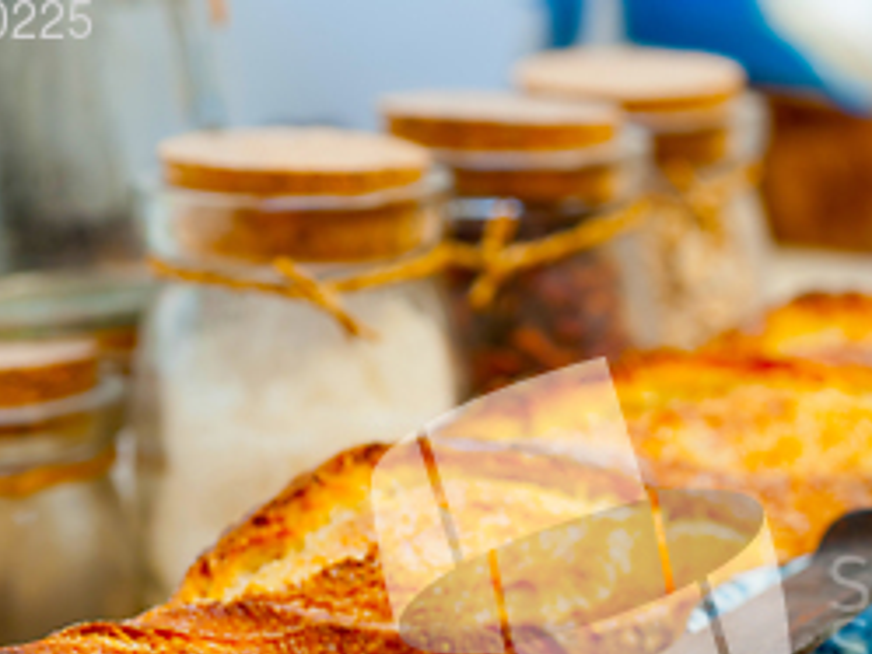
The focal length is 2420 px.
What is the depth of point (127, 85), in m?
0.613
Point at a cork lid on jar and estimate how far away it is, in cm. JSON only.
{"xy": [299, 194], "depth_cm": 52.5}
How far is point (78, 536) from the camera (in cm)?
53.9
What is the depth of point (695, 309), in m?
0.703
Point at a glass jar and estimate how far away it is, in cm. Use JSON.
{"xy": [281, 320], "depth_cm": 53.9}
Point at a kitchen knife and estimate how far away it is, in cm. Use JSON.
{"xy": [810, 613], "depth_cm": 47.0}
